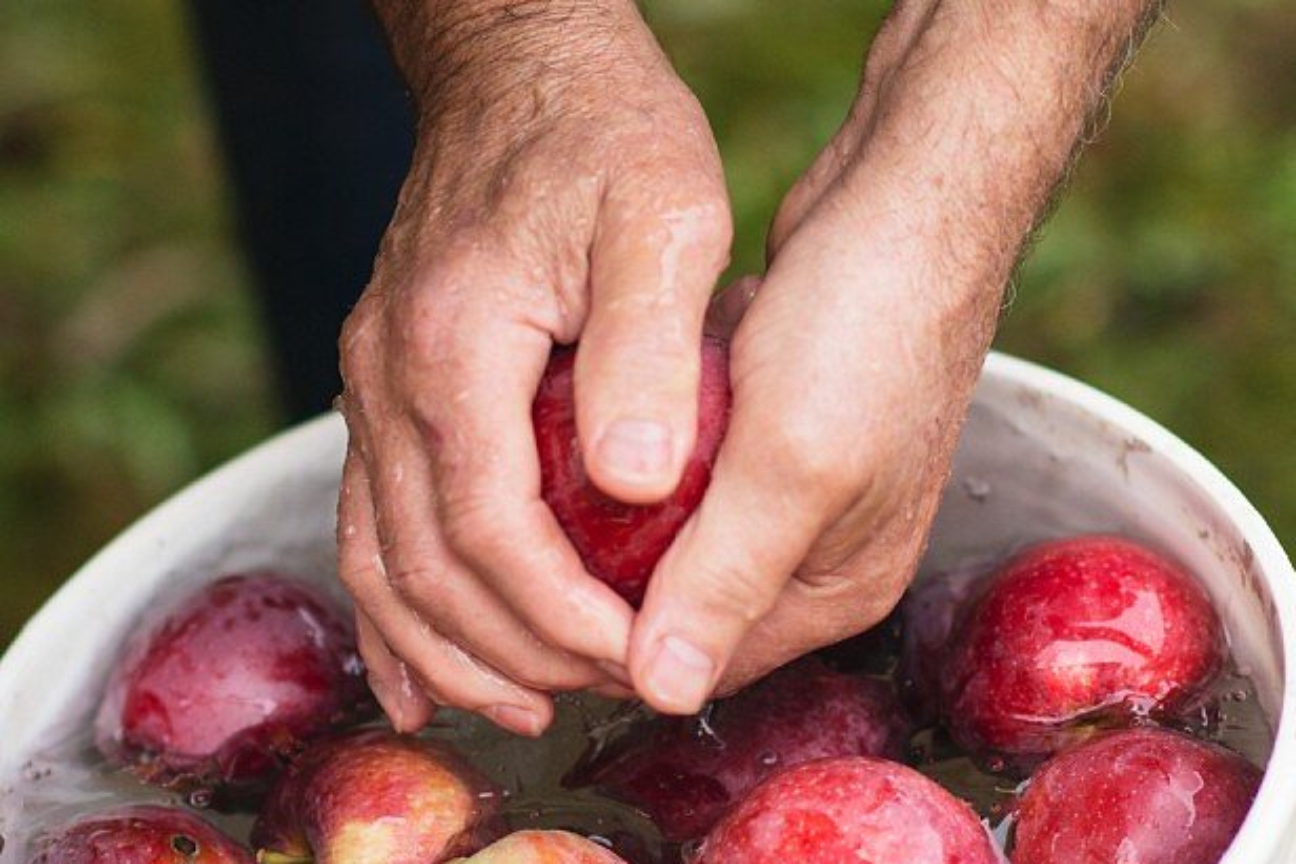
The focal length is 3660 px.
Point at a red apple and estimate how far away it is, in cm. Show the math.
Position in the image: (747, 745)
Edge pixels: (585, 783), (893, 694)
Span in the image = √((893 - 585)² + (783 - 694)²) = 321 px
Actual span ≈ 7.0 cm
Depth = focal length · actual span / span in the image = 3660 · 7.0 / 321 = 79.8 cm
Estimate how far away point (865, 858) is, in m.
0.741
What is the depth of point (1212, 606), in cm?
81.1
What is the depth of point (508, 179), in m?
0.763
